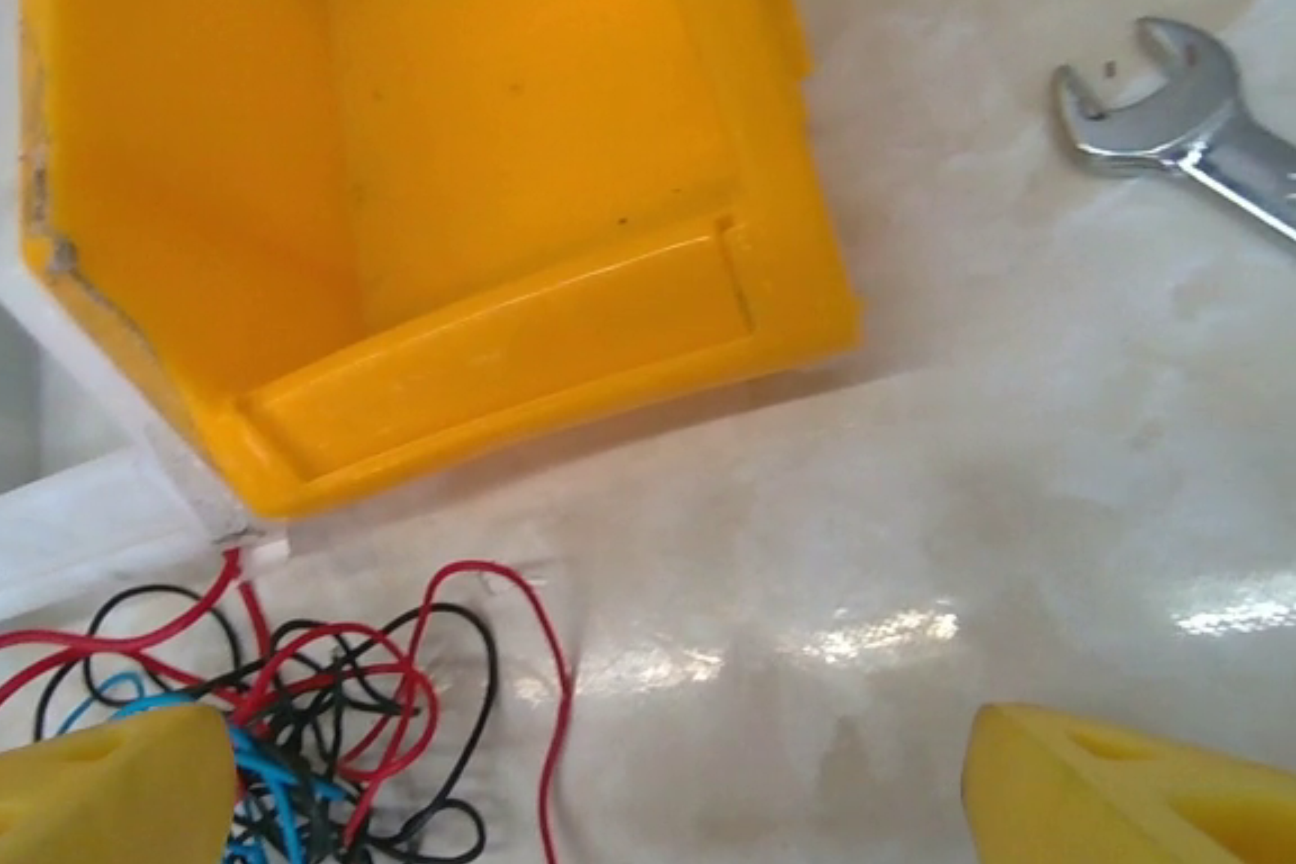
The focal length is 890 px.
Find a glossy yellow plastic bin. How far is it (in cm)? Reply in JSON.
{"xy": [421, 169], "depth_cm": 21.0}
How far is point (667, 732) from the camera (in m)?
0.164
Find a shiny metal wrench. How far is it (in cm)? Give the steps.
Location: (1191, 129)
Endpoints: (1179, 174), (1226, 50)
Span in the image = √((1226 - 1179)² + (174 - 50)²) = 133 px
True span ≈ 2.1 cm
Depth = focal length × true span / span in the image = 890 × 2.1 / 133 = 14.1 cm
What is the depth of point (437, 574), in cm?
17.3
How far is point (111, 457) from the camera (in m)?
0.182
